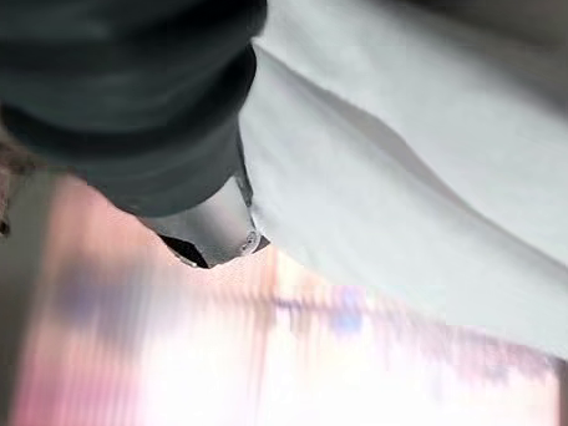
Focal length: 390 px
Q1. Let me know the depth of the spot at column 122, row 66. Reply in plain English.
A1. Somewhere near 7.1 centimetres.

Q2. I want the one farther from the camera, the spot at column 11, row 100 or the spot at column 203, row 147. Reply in plain English.
A2. The spot at column 203, row 147 sits farther back.

Q3. Give the depth of the spot at column 258, row 90 relative to the camera. Reply in plain English.
A3. Close to 11.4 centimetres.

